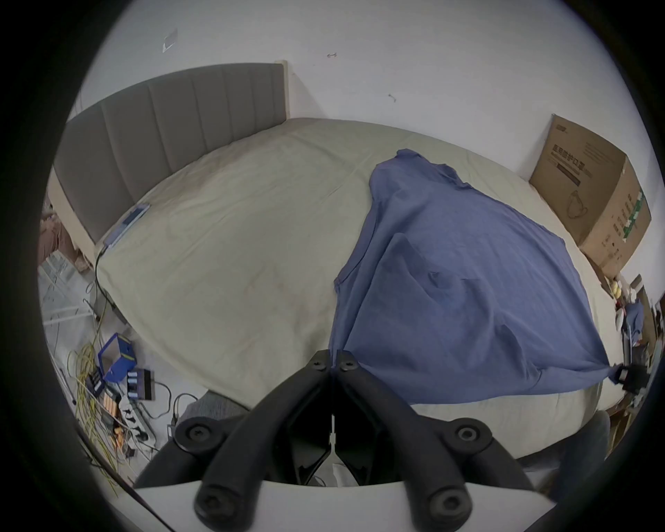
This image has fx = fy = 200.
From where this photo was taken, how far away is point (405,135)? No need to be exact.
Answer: 71cm
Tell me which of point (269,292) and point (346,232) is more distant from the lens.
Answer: point (346,232)
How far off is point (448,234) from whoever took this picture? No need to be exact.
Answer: 27cm
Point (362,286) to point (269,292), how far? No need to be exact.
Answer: 10cm
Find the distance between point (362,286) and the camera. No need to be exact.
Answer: 20cm
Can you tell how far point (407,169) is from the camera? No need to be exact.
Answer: 40cm
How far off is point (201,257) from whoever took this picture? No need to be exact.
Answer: 23cm
